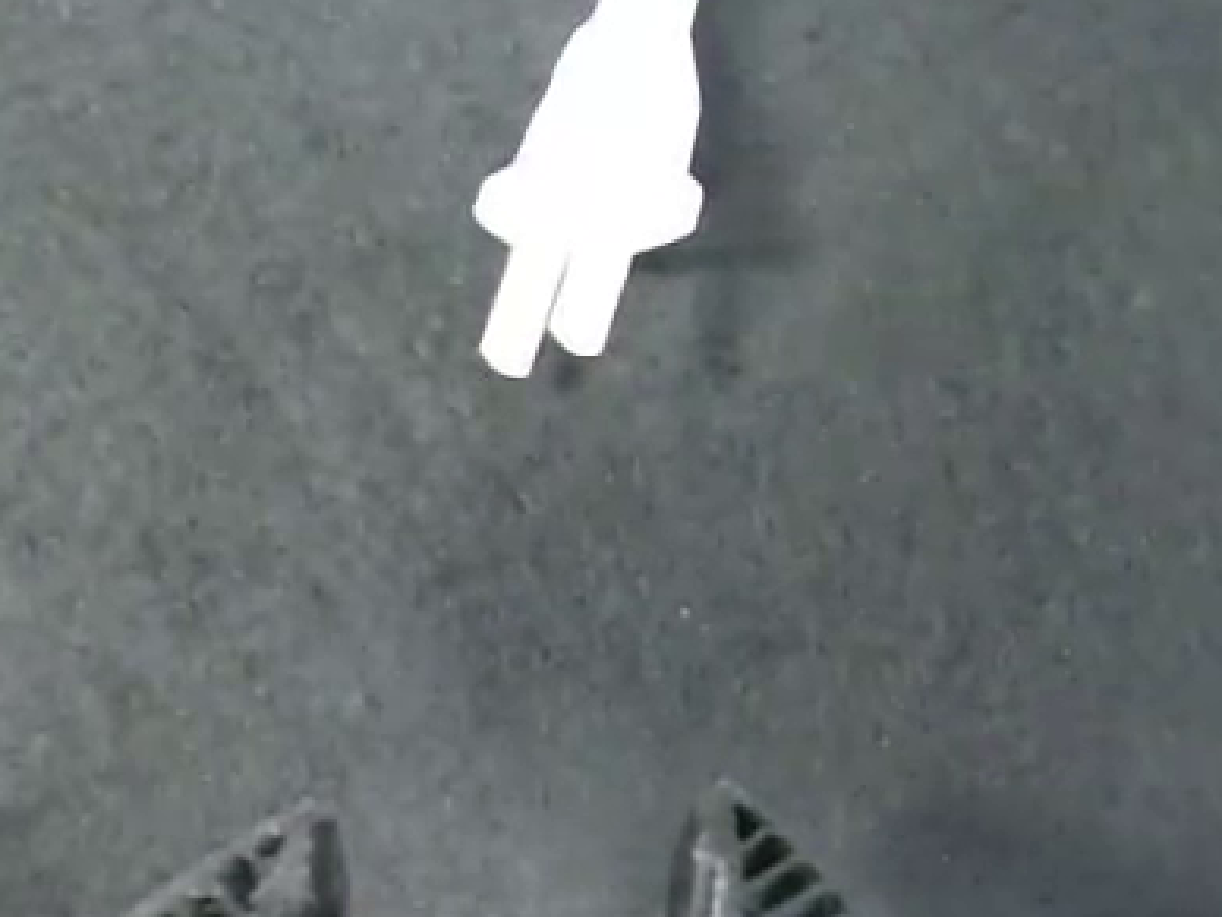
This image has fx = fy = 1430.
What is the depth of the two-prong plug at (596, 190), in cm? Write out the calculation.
Actual size ≈ 4.1 cm
Edges: (495, 371), (695, 17)
Size in the image = √((695 - 495)² + (371 - 17)²) = 407 px
Depth = focal length · actual size / size in the image = 1430 · 4.1 / 407 = 14.4 cm
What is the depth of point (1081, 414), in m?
0.142
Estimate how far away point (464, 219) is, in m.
0.153
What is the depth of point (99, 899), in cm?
15.8
